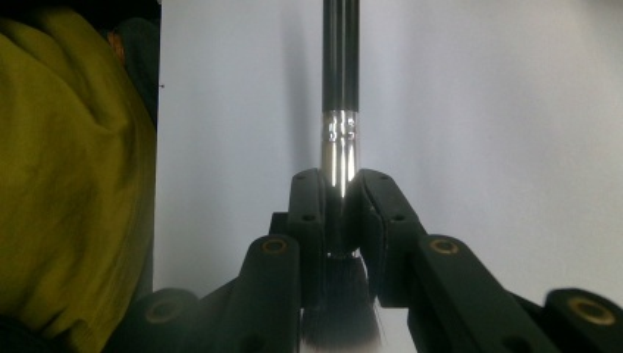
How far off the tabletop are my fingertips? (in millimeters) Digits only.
54
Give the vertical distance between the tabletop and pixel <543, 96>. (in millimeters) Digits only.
0
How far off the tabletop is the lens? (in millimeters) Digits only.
166
